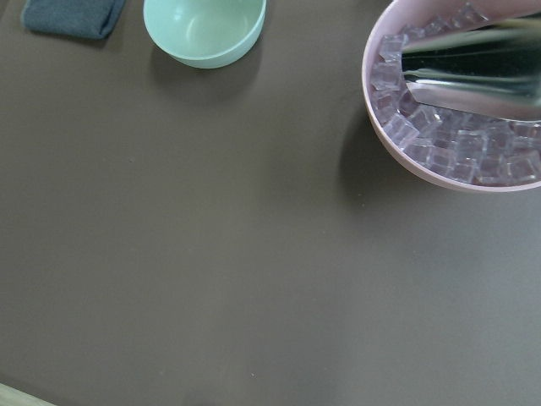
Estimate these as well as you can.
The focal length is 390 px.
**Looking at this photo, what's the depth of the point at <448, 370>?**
It's 36.0 centimeters away.

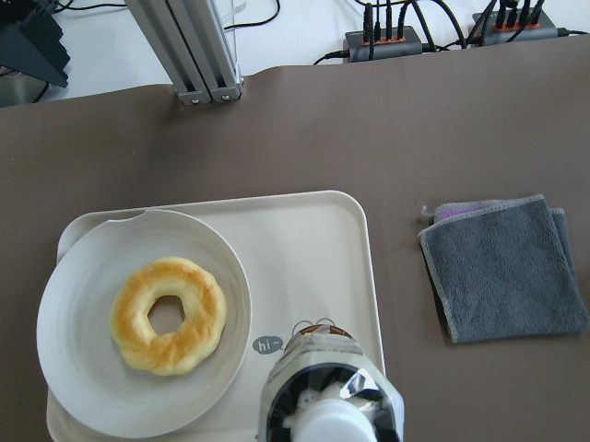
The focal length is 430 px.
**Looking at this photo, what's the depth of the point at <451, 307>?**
It's 38.5 centimeters away.

